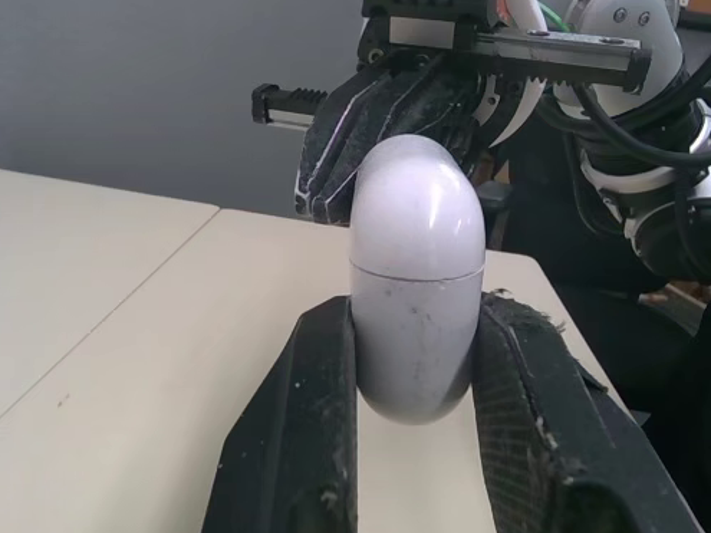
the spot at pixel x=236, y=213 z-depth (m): 0.620
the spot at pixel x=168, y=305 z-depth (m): 0.413
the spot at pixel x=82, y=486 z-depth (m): 0.253
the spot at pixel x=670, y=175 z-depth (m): 0.274
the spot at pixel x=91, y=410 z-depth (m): 0.299
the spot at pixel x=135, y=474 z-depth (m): 0.264
